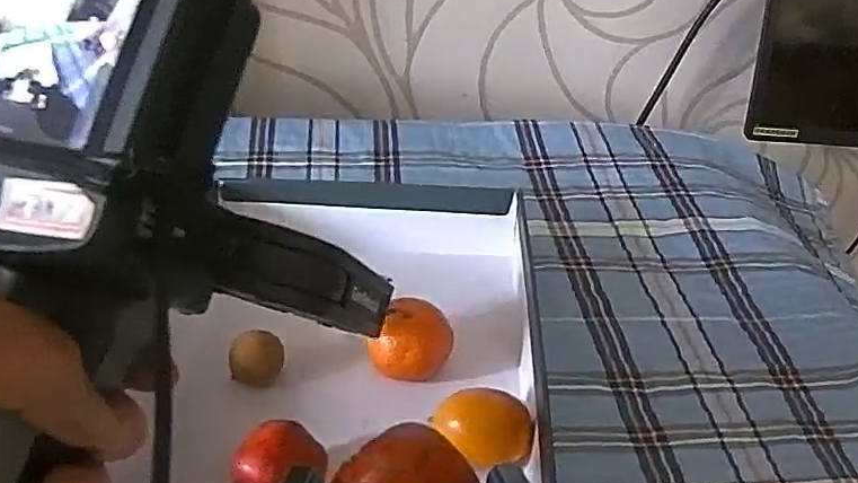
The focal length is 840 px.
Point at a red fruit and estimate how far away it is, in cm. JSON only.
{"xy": [282, 445], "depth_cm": 29.7}
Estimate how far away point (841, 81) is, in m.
0.62
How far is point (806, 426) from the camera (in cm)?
35.4
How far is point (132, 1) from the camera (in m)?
0.18
